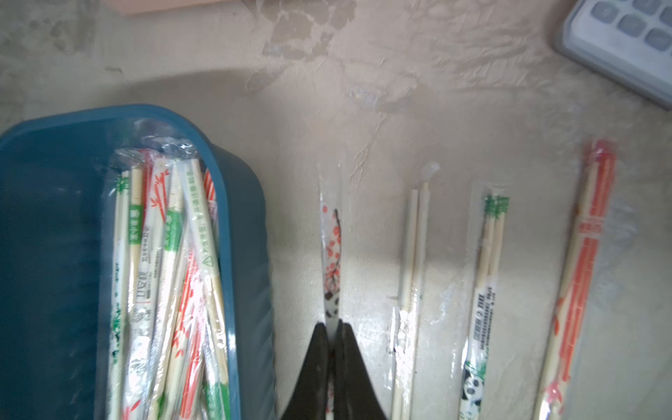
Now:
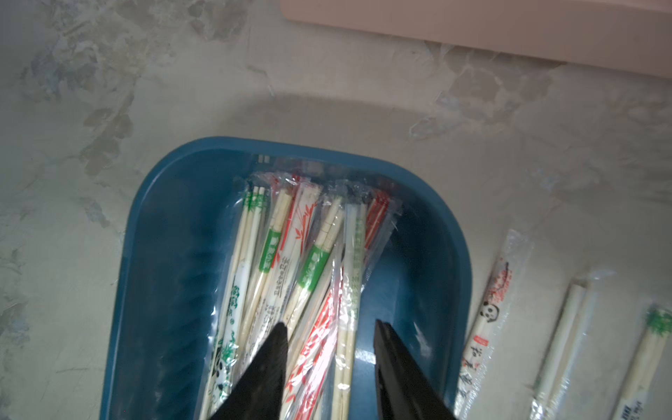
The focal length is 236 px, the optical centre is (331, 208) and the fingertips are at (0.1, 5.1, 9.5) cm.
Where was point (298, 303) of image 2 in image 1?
[168, 265]
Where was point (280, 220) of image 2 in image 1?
[136, 193]
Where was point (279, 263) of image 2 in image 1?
[143, 232]
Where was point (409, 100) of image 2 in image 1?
[239, 58]
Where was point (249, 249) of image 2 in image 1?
[123, 228]
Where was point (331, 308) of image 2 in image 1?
[194, 262]
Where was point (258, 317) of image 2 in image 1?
[137, 286]
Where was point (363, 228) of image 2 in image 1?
[197, 181]
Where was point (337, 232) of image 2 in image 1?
[181, 191]
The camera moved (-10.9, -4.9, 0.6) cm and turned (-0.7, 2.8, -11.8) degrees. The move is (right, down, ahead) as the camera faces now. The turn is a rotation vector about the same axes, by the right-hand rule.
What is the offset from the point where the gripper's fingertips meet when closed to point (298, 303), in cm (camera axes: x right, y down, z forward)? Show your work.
Same point in image 1: (168, 265)
Lens distortion: small
With the camera's turn undone = (168, 265) rotated by (0.7, -2.8, 11.8) degrees = (142, 227)
Disparity in x = 142 − 298 = -156 px
Pixels from centre = 142 − 331 = -189 px
Depth = (focal length × move right − pixels from centre × move ahead) ÷ disparity = (236 × (-10.9) − (-189) × 0.6) ÷ (-156) = (-2572.4 − (-113.4)) ÷ (-156) = -2459 ÷ (-156) = 15.8 cm
Right of the camera ≈ -2.2 cm
Down from the camera ≈ 6.0 cm
From the fingertips = (right, down, depth) − fingertips = (-2.2, 6.0, 15.8) − (0.1, 5.1, 9.5) = (-2.3, 0.9, 6.3) cm
Between the fingers? no
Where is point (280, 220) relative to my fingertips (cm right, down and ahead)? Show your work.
Same point in image 1: (136, 193)
Lens distortion: small
With the camera's turn undone = (136, 193) rotated by (0.7, -2.8, 11.8) degrees = (123, 147)
Disparity in x = 123 − 280 = -157 px
Pixels from centre = 123 − 331 = -208 px
Depth = (focal length × move right − pixels from centre × move ahead) ÷ disparity = (236 × (-10.9) − (-208) × 0.6) ÷ (-157) = (-2572.4 − (-124.8)) ÷ (-157) = -2447.6 ÷ (-157) = 15.6 cm
Right of the camera = (x − centre x) × depth ÷ focal length = (280 − 331) × 15.6 ÷ 236 = -3.4 cm
Down from the camera = (y − centre y) × depth ÷ focal length = (220 − 208) × 15.6 ÷ 236 = 0.8 cm
From the fingertips = (right, down, depth) − fingertips = (-3.4, 0.8, 15.6) − (0.1, 5.1, 9.5) = (-3.5, -4.3, 6.1) cm
Between the fingers? no
